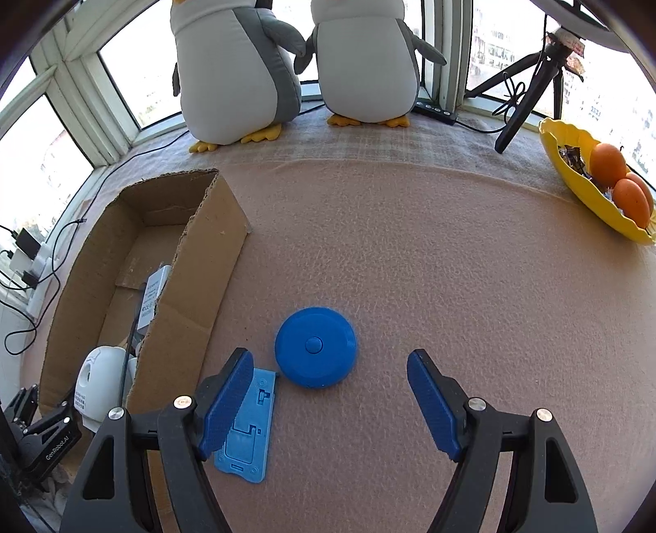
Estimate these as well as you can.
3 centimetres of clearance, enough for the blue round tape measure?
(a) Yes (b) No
(b) No
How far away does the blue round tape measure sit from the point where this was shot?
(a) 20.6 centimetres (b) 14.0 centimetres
(b) 14.0 centimetres
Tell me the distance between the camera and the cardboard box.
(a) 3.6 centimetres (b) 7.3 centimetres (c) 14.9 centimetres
(c) 14.9 centimetres
